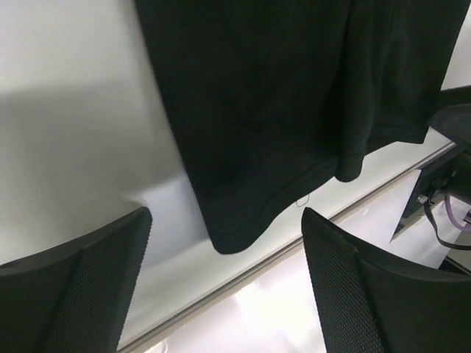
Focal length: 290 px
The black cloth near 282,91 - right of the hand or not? yes
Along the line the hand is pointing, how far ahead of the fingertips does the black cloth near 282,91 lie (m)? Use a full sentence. Moving straight along its axis, the tool tip reaches the level of the black cloth near 282,91 after 0.053 m.
